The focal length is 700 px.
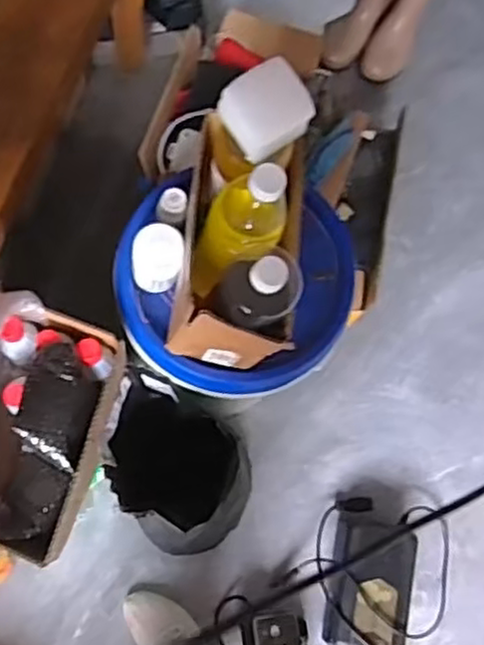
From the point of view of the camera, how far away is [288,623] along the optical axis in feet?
3.575

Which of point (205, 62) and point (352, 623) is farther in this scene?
point (205, 62)

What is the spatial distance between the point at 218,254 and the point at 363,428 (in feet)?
1.979

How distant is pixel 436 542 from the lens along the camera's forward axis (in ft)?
4.040

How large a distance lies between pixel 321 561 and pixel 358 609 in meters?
0.101

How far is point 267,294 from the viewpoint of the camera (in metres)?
0.732

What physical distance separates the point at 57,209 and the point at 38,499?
0.673 meters

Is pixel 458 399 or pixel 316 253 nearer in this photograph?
pixel 316 253

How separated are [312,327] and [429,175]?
595 millimetres

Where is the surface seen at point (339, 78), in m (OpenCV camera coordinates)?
(0.180, -0.464, 1.481)

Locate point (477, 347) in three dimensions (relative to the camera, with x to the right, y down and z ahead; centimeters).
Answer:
(43.0, 5.7, 137.0)

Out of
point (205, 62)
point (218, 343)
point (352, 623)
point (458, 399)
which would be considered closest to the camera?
point (218, 343)

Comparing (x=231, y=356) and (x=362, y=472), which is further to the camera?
(x=362, y=472)

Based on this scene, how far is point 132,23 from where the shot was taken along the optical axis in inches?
49.85

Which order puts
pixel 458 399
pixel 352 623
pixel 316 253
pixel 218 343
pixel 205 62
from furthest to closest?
pixel 458 399, pixel 205 62, pixel 352 623, pixel 316 253, pixel 218 343

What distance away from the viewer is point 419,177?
140.9cm

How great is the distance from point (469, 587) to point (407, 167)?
773 mm

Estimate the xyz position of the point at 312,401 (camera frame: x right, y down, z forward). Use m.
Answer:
(0.121, 0.145, 1.255)

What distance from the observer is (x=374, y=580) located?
1.116m

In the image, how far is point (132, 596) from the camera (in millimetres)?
1134

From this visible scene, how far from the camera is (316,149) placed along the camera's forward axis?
121.5 cm

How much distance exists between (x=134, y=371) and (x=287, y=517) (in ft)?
1.429

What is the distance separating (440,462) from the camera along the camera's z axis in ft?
4.190
